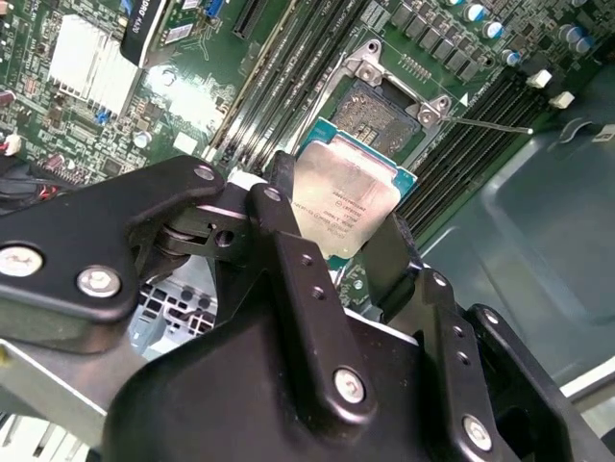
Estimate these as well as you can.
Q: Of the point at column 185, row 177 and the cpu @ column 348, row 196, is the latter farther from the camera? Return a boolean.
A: true
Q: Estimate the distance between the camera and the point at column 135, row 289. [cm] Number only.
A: 6.4
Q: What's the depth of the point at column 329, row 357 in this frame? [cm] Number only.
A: 6.4
